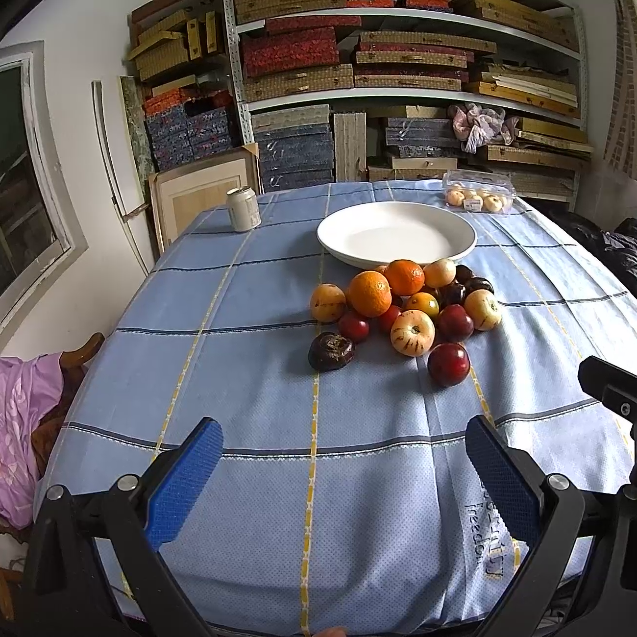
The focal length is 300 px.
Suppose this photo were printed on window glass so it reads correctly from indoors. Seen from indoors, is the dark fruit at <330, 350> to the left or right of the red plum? left
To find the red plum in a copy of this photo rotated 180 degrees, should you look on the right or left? left
